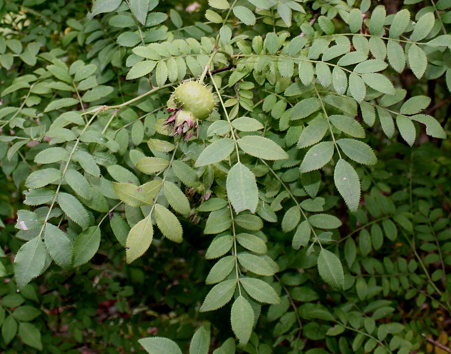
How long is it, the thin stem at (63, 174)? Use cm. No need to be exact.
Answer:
8
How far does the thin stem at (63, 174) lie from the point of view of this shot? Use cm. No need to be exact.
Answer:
26
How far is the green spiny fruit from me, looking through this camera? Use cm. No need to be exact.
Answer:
25
